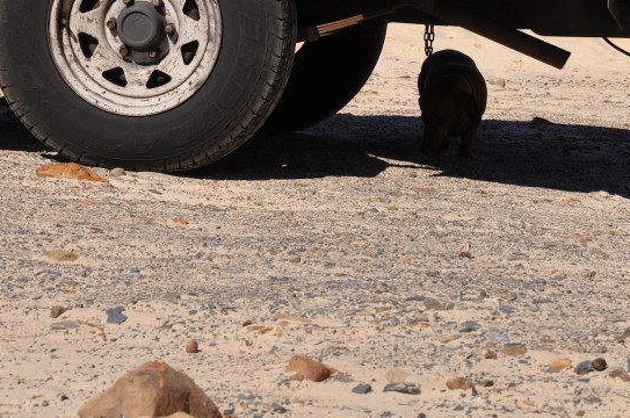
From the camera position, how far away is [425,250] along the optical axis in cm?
920

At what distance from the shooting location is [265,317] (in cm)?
744

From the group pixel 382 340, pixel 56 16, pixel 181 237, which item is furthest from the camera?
pixel 56 16

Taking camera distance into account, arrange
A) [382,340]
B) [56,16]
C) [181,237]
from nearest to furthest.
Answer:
[382,340], [181,237], [56,16]

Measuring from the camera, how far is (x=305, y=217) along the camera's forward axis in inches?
396

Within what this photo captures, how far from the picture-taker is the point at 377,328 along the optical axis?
7375 mm

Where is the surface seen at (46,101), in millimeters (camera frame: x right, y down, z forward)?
(-992, -398, 10842)

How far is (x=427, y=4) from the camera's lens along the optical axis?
1090 cm

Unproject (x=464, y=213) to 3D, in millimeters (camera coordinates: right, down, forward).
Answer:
(541, 15, 10553)

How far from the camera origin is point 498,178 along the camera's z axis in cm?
1229

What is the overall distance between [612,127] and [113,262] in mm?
8345

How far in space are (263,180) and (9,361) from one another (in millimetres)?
4696

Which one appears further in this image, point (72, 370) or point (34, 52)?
point (34, 52)

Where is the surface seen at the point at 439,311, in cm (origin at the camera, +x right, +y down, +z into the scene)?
(33, 27, 771)

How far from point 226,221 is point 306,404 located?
3505 millimetres

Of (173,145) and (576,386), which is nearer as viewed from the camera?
(576,386)

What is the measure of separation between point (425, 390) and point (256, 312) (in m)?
1.00

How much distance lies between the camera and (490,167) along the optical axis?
42.3 feet

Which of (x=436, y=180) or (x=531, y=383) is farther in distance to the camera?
(x=436, y=180)

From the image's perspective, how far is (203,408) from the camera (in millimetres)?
5984

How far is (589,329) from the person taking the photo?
755 cm

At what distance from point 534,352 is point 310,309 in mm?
718

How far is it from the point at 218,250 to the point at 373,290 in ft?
3.09
